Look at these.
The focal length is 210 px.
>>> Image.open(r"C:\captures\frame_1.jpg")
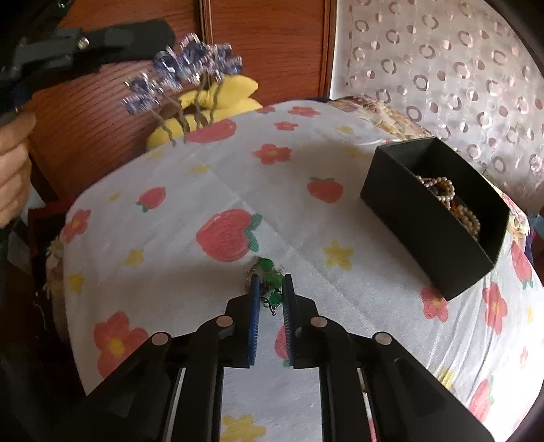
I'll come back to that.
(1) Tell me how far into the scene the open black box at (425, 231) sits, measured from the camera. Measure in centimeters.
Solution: 12 cm
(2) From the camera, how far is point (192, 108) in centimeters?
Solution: 52 cm
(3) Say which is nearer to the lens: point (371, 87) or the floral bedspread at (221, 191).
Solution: The floral bedspread at (221, 191)
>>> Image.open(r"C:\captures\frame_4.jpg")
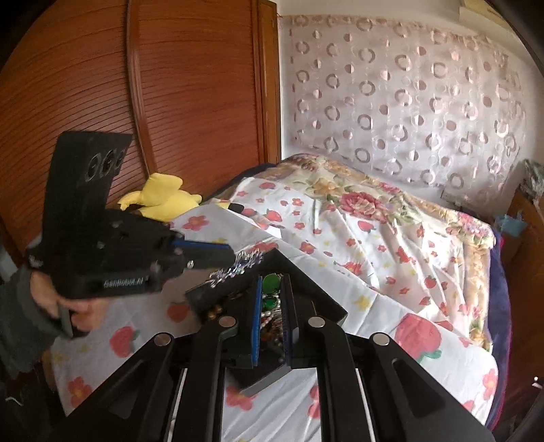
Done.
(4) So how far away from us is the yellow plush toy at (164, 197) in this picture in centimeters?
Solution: 63 cm
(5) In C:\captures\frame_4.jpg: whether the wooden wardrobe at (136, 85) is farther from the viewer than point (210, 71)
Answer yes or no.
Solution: No
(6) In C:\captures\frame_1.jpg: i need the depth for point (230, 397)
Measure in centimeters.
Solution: 9 cm
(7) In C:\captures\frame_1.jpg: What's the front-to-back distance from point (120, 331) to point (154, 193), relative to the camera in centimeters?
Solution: 8 cm
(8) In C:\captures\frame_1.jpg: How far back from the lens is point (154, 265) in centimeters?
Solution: 14 cm
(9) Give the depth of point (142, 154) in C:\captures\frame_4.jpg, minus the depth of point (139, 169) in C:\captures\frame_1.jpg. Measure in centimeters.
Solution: 46 cm
